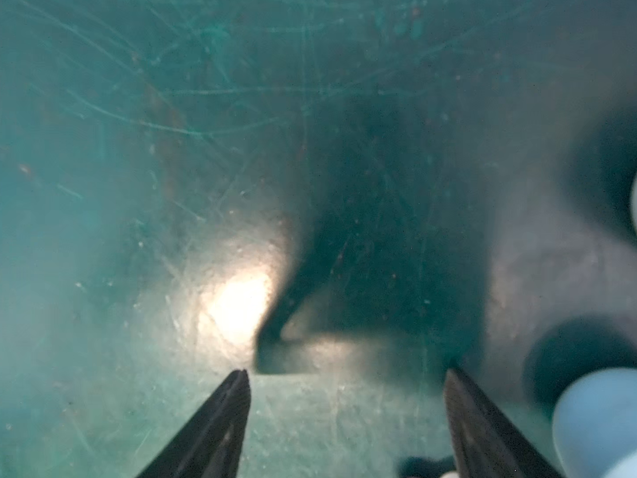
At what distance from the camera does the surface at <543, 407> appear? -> ~3.6 in
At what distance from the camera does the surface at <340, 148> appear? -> ~3.1 in
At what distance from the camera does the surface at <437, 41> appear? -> ~2.6 in
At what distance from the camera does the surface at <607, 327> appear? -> ~3.1 in
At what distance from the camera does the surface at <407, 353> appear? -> ~3.7 in
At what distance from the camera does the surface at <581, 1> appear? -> ~2.2 in
